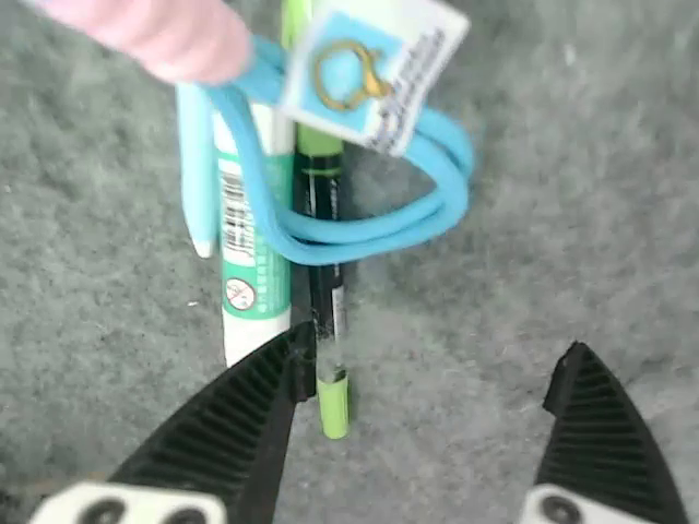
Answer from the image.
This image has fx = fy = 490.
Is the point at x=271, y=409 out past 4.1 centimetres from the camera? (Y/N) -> Y
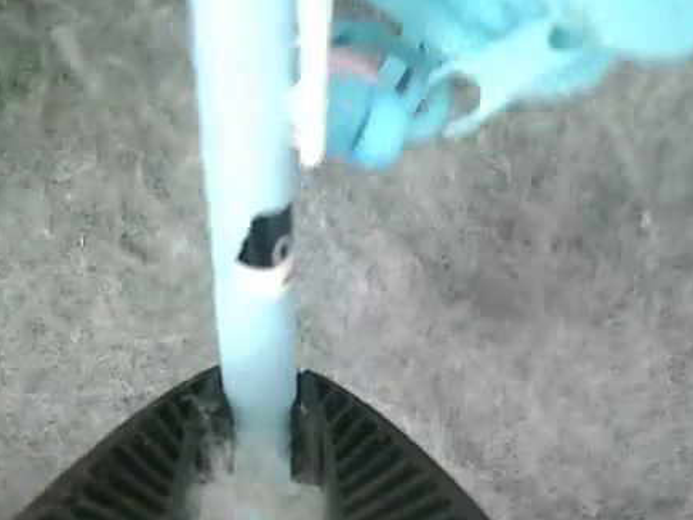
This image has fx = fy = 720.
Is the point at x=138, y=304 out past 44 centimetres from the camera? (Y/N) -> N
